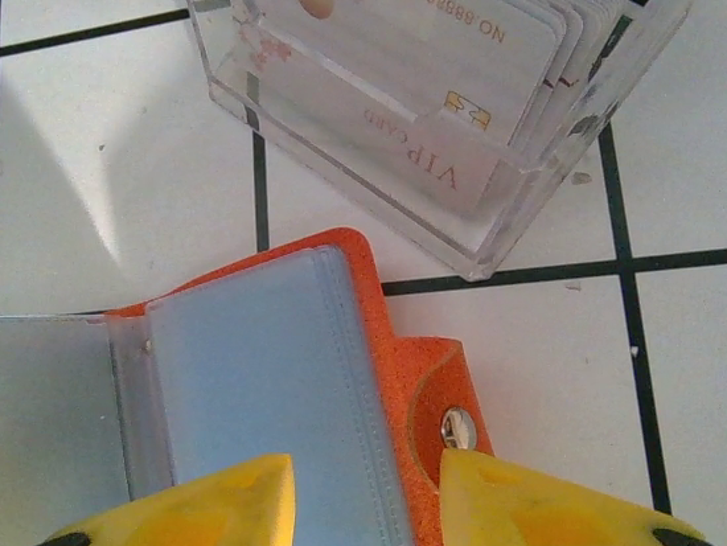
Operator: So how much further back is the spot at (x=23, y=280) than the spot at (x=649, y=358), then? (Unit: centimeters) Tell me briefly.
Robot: About 3.6cm.
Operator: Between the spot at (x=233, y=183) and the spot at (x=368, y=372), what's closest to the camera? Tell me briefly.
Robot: Looks like the spot at (x=368, y=372).
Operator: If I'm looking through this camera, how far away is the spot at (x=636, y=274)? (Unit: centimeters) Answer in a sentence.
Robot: Its depth is about 13.7cm.
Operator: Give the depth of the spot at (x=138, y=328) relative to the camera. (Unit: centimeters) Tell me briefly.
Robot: 15.7cm or so.
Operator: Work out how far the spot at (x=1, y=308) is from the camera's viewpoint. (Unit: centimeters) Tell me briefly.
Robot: Depth: 16.9cm.
